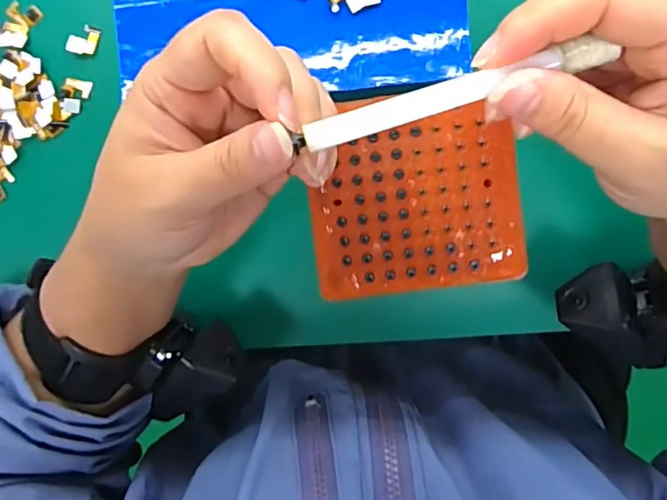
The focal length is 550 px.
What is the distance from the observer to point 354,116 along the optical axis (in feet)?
0.548

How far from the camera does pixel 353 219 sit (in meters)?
0.238

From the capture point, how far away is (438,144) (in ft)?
0.769

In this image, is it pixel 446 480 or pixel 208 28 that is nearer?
pixel 208 28

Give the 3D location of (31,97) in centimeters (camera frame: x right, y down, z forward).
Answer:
(-17.3, -8.8, 31.6)

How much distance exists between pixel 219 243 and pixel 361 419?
11.8cm

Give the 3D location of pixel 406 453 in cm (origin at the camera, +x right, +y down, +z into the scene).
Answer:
(3.5, 9.8, 26.5)

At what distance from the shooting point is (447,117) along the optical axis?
0.233m

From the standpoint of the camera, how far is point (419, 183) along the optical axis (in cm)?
23.6

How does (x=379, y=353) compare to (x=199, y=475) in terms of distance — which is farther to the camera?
(x=379, y=353)

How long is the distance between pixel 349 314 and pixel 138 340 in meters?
0.121

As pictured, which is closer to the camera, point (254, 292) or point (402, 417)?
point (402, 417)

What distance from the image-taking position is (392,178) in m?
0.237

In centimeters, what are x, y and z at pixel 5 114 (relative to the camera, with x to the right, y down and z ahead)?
(-18.9, -7.8, 31.7)

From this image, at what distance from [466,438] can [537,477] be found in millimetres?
40

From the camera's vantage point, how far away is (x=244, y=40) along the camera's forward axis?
16.3 centimetres

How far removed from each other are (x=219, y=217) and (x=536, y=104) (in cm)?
12.8

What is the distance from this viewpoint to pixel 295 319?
32.1 centimetres

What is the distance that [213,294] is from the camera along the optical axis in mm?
312

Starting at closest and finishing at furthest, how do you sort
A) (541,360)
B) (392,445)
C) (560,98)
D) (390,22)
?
(560,98) < (392,445) < (390,22) < (541,360)

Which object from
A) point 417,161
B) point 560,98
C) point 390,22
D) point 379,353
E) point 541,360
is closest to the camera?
point 560,98

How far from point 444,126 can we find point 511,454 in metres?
0.158

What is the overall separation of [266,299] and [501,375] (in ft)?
0.517
